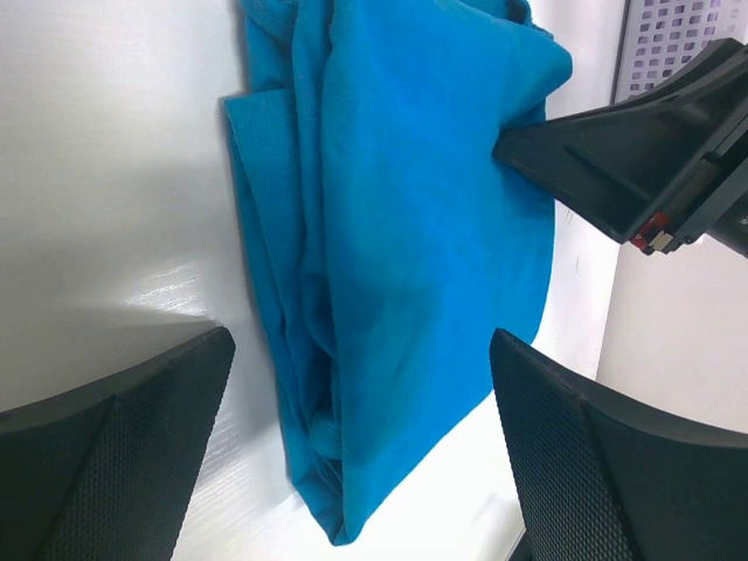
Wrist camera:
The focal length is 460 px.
**Depth estimate for the blue cloth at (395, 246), please. Use inches.**
6.3

**Work out how far left or right the blue cloth is from the claw. Use inches. Use signs: + is right.**
0.5

